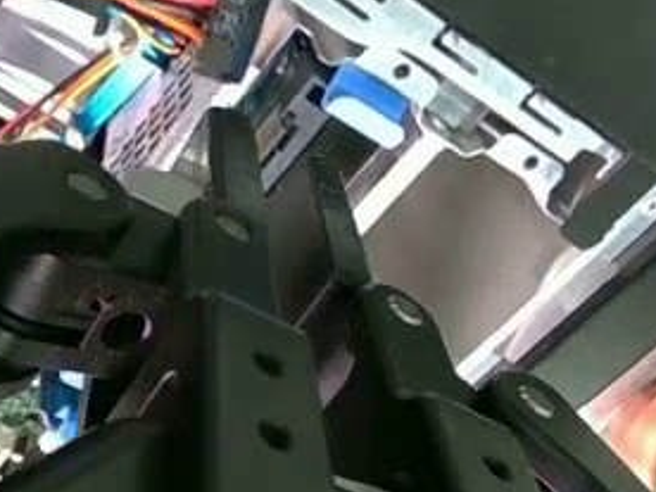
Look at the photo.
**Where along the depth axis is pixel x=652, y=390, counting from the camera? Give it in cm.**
46.7

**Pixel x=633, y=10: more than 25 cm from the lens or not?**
no

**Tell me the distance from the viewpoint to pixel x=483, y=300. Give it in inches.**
10.1

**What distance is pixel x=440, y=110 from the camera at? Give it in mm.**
195

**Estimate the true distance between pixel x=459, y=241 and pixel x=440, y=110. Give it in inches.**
3.6

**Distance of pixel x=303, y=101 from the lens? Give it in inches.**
7.5

